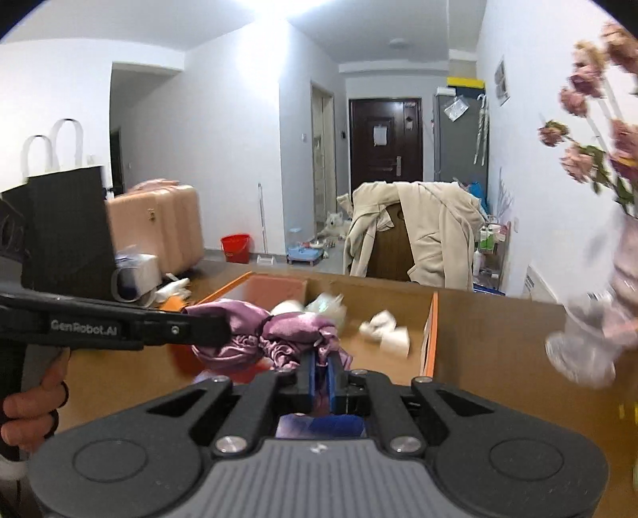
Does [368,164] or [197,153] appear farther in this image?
[368,164]

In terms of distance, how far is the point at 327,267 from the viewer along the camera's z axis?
2935 millimetres

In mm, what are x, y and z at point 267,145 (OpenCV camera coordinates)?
(-524, -1398, 2639)

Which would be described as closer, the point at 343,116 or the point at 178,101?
the point at 178,101

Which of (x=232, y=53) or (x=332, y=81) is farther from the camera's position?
(x=332, y=81)

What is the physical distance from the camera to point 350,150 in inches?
173.32

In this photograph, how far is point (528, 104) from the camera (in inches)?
41.02

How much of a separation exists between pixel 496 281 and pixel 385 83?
3650 millimetres

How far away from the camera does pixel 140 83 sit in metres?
2.795

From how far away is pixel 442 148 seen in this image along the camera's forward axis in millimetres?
2481

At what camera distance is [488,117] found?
7.015 ft

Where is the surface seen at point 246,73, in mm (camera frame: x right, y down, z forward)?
(-759, -2197, 2379)

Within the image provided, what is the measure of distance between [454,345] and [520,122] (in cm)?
165.9

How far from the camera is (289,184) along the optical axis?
9.586 feet

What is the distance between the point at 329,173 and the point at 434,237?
3267mm

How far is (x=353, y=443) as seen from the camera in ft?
0.180

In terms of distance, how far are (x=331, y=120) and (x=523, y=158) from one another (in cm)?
310.0

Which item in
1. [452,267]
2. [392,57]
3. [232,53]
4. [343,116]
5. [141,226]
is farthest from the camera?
[343,116]

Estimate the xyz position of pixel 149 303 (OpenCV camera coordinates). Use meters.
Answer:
(-0.374, 0.032, 0.572)

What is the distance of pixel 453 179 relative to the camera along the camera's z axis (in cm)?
256.4

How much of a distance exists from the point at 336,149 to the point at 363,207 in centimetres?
332.7

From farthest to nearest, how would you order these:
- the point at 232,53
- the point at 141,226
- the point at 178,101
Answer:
1. the point at 178,101
2. the point at 232,53
3. the point at 141,226

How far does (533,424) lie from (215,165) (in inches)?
134.15
